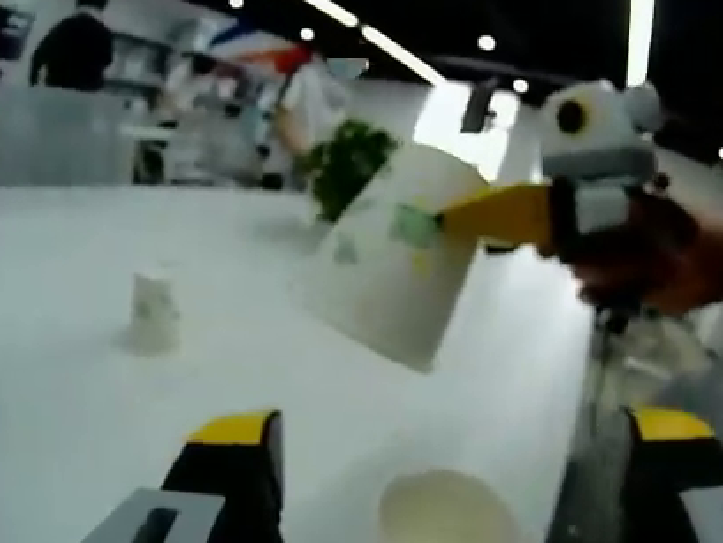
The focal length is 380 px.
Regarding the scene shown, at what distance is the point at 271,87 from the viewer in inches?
186.97

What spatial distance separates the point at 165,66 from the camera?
3844mm

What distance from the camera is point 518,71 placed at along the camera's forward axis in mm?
4170

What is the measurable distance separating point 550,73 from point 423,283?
5.154 metres

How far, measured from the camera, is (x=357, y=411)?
0.369 m

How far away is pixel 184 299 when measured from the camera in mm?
486

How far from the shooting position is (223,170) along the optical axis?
8.258 ft

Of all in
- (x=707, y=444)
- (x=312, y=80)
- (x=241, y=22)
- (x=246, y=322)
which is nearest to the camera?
(x=707, y=444)

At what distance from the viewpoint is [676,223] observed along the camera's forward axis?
0.165 metres

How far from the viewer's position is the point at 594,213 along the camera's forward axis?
150 millimetres

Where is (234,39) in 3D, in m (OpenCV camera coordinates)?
(-1.963, -3.134, 4.361)

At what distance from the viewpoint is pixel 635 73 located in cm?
254.7

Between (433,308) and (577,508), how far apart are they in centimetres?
29.4

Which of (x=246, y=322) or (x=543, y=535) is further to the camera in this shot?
(x=246, y=322)

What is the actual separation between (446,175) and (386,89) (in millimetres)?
6105

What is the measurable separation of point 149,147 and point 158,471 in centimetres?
281.2

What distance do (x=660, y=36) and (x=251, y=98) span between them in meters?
4.825

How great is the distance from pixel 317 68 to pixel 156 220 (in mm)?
1113

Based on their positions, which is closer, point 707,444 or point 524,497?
point 707,444

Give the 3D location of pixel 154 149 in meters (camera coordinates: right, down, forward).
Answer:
(-1.577, -0.847, 2.386)

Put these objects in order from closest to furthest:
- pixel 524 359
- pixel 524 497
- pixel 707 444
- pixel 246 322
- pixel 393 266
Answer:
pixel 707 444
pixel 393 266
pixel 524 497
pixel 246 322
pixel 524 359

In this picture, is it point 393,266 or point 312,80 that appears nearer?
point 393,266

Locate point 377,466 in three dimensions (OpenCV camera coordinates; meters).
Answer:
(0.007, 0.170, 0.300)
